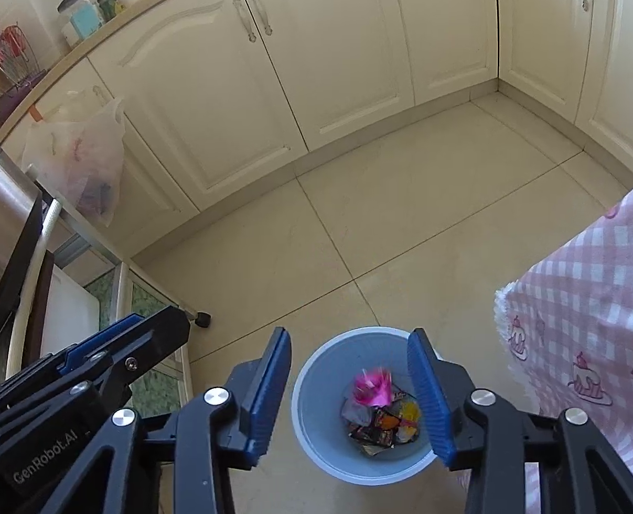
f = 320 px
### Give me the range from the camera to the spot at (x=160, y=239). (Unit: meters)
About 1.108 meters

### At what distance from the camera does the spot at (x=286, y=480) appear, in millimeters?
About 623 millimeters

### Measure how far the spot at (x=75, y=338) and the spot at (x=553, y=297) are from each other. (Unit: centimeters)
About 74.0 centimeters

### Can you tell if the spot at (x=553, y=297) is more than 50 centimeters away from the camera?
No

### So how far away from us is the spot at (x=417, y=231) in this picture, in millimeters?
About 874 millimeters

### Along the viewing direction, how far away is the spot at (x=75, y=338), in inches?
About 19.3 inches

